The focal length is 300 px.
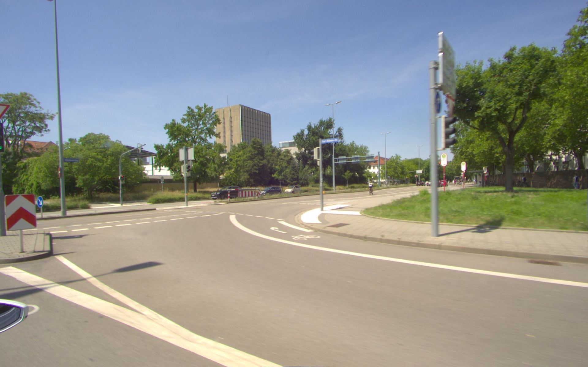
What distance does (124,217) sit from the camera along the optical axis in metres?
14.6

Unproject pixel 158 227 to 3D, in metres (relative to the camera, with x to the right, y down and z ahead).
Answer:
(-4.98, 1.35, 11.02)

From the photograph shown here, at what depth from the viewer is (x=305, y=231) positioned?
1038 centimetres

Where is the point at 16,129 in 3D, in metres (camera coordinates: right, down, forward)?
(-45.95, -9.54, 49.82)

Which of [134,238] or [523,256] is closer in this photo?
[523,256]

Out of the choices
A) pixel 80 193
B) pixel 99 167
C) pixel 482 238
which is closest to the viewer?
pixel 482 238

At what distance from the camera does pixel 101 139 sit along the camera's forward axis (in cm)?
3651

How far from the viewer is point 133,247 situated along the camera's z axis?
25.0 feet

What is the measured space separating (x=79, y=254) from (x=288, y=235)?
5418mm

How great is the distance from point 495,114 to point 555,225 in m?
14.1

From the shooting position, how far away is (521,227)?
8915mm

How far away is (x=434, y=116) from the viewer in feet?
26.7

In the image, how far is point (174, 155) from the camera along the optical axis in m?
48.7

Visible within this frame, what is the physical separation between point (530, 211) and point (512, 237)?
4185 millimetres

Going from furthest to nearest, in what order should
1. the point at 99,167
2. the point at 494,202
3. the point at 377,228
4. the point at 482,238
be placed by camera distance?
1. the point at 99,167
2. the point at 494,202
3. the point at 377,228
4. the point at 482,238

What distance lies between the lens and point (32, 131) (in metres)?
48.1

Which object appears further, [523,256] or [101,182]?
[101,182]

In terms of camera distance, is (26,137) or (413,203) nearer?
(413,203)

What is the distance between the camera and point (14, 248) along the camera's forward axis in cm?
678

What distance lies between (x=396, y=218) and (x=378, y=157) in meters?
56.1

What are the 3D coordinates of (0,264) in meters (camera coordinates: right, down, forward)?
(-6.20, 1.53, 6.34)

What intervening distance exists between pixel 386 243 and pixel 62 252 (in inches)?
319

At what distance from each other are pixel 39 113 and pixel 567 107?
238 feet
